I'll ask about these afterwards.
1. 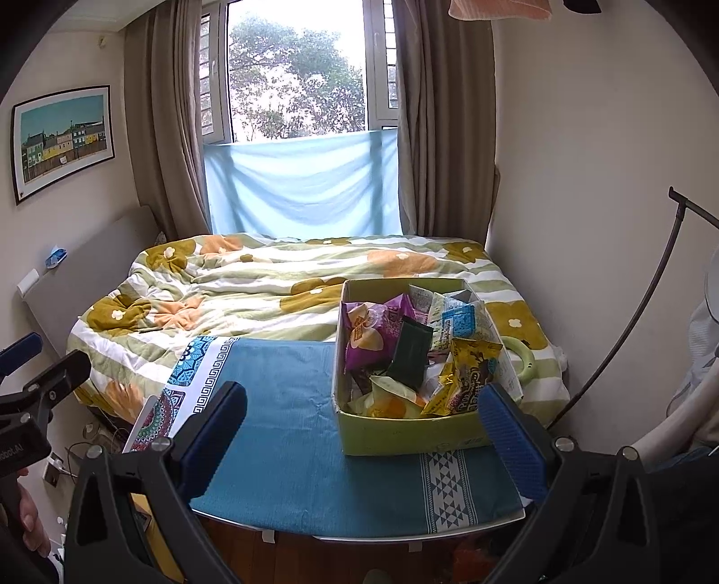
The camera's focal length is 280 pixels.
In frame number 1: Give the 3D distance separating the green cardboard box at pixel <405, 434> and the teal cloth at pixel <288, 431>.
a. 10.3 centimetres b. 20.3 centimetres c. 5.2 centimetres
b
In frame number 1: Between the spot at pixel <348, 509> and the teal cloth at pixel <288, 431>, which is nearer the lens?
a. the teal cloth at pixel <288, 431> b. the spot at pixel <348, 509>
b
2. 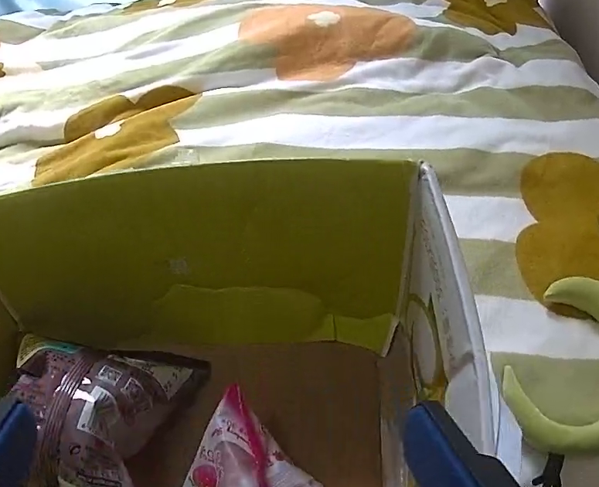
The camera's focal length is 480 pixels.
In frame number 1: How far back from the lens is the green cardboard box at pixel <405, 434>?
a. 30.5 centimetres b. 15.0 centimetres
a
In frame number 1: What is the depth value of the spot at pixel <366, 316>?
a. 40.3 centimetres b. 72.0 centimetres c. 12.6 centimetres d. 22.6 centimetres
a
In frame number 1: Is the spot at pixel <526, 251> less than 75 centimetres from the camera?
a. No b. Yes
a
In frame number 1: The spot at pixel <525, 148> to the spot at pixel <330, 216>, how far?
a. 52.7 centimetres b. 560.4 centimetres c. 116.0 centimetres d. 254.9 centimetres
c
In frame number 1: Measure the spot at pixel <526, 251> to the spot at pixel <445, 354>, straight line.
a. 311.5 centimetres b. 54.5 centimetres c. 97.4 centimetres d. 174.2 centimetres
c
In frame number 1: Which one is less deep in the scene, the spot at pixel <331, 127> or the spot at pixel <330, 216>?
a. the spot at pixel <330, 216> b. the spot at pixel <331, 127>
b
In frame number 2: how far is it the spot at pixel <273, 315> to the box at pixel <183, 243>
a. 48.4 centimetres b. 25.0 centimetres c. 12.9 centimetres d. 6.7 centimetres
d
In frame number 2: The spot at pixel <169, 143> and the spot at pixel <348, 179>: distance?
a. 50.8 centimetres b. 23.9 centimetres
a
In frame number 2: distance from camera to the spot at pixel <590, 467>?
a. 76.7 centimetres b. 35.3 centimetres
b
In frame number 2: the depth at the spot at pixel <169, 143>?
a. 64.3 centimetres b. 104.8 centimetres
a
